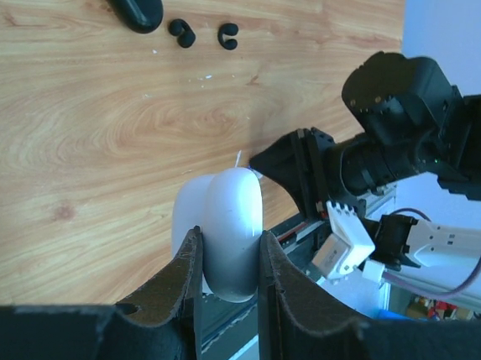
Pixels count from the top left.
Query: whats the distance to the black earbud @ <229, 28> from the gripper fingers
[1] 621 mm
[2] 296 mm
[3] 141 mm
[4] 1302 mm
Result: [2] 296 mm
